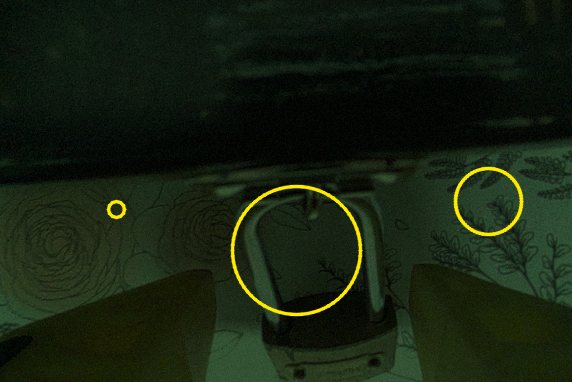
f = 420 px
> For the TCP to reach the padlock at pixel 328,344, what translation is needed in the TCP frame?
Right: 0.003 m, down: 0.015 m, back: 0.003 m
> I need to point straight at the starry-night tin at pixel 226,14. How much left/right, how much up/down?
Left: 0.009 m, up: 0.065 m
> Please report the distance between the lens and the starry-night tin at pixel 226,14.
0.038 m
